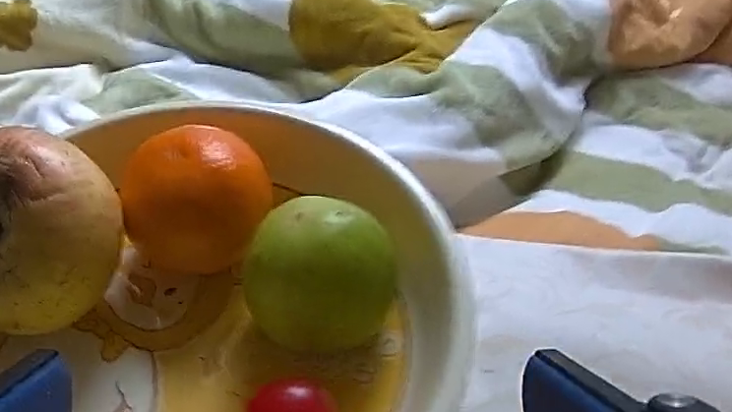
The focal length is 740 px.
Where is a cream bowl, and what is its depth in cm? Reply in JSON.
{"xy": [438, 268], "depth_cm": 24.2}
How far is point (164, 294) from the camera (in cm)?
27.1
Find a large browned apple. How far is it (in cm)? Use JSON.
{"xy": [20, 244], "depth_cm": 21.8}
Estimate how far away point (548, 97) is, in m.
0.59
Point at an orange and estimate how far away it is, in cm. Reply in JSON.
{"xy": [196, 199], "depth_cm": 25.3}
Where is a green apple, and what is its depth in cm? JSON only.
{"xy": [321, 270], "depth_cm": 22.9}
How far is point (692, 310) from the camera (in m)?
0.26
